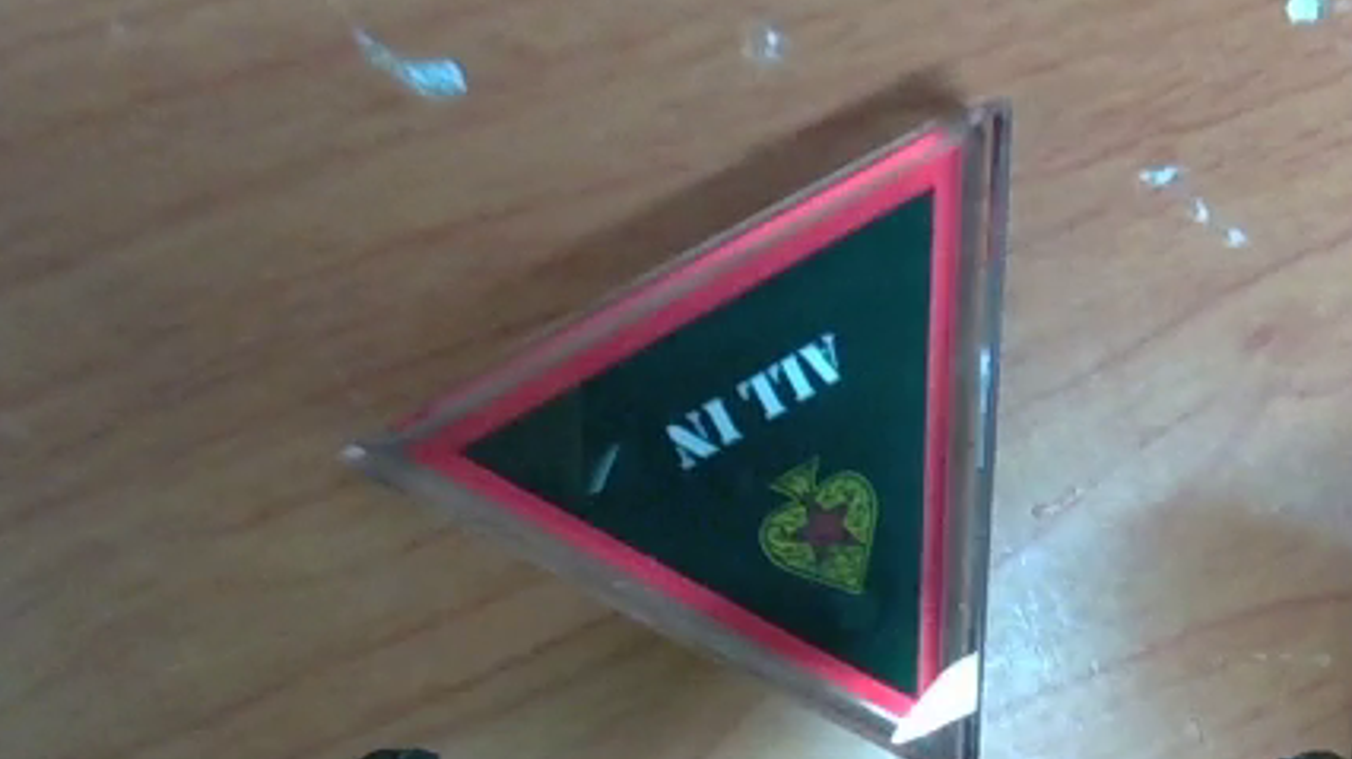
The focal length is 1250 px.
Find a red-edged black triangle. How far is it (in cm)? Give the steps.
Location: (753, 446)
Edges: (419, 415), (993, 446)
Size in the image = sqrt((993 - 419)^2 + (446 - 415)^2) = 575 px
True size: about 5.7 cm
Depth = focal length * true size / size in the image = 1250 * 5.7 / 575 = 12.4 cm
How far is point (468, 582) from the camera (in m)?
0.119
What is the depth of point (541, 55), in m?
0.116
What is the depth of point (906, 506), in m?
0.127
